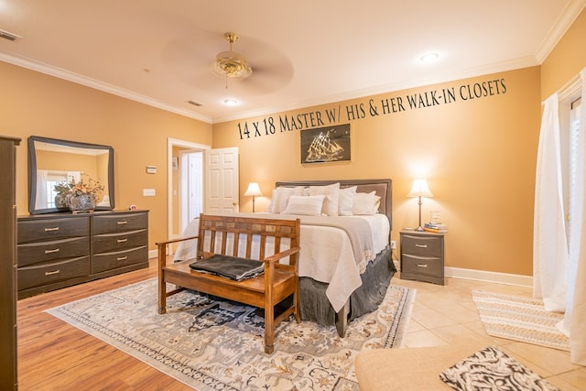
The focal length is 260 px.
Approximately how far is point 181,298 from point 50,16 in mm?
2972

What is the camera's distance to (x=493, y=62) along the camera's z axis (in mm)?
3205

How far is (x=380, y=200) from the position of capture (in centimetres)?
387

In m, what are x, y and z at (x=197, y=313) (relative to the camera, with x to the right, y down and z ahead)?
(-0.91, 1.12, 2.45)

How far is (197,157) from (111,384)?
562 cm

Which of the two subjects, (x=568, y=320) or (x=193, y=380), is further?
(x=568, y=320)

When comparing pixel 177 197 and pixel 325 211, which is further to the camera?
pixel 177 197

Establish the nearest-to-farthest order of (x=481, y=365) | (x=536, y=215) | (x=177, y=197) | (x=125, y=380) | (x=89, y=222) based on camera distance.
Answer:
(x=481, y=365) → (x=125, y=380) → (x=536, y=215) → (x=89, y=222) → (x=177, y=197)

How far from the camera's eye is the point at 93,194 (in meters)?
3.62

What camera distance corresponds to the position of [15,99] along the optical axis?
9.98 feet

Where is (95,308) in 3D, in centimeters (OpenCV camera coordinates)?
(-198, 113, 258)

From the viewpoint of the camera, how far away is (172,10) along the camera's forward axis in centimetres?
230

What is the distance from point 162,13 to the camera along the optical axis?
2.33 metres

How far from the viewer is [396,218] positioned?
3.88m

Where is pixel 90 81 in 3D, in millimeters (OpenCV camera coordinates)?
(-2884, -1614, 3664)

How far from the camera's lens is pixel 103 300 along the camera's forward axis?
2.75 metres

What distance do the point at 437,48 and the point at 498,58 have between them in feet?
2.88

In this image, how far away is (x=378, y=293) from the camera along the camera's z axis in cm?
278

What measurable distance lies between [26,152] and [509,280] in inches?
243

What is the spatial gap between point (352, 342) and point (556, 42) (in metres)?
3.56

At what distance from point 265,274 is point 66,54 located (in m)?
3.49

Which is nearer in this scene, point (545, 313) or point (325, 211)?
point (545, 313)

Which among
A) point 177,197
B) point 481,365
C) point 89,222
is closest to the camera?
point 481,365
